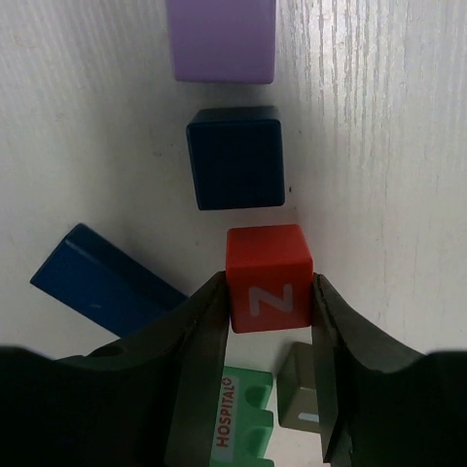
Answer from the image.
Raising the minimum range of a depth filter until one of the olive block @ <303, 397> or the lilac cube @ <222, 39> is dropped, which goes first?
the lilac cube
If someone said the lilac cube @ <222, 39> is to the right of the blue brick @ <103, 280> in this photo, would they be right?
yes
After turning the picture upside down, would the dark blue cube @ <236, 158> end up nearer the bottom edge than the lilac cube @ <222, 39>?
no
